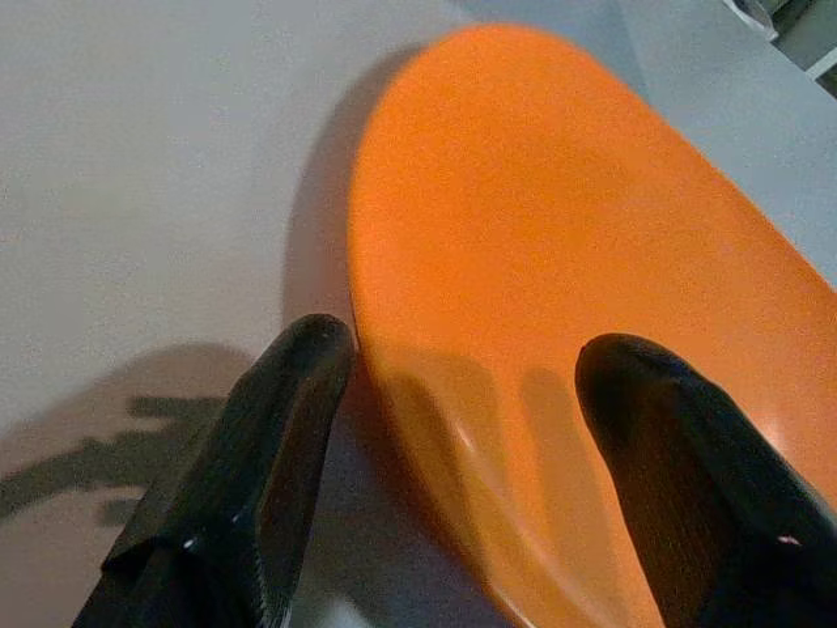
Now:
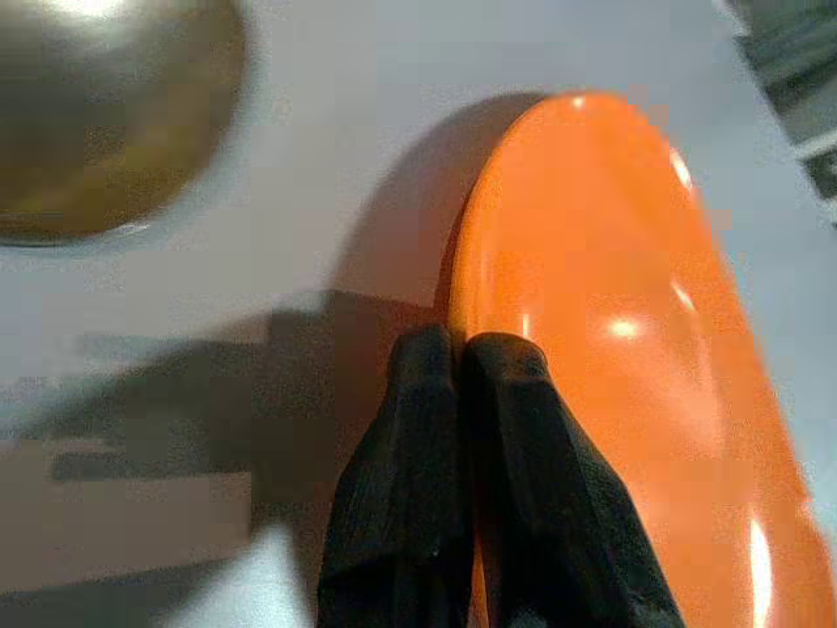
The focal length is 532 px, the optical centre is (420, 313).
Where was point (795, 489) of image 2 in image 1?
out of view
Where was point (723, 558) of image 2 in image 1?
out of view
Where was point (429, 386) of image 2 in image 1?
on the gripper
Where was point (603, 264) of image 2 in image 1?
out of view
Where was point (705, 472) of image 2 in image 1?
out of view
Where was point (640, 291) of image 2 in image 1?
out of view
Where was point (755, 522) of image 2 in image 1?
out of view
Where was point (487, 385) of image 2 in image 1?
on the gripper
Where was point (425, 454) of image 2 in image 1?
on the gripper
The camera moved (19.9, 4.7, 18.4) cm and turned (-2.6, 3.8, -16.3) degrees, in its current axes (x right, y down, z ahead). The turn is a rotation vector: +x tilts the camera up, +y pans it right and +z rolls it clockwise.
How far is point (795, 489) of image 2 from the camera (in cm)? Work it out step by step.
In image 1: out of view, so can't triangulate
Estimated depth ≈ 20.1 cm
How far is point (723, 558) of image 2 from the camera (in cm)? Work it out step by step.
In image 1: out of view, so can't triangulate
Estimated depth ≈ 17.7 cm
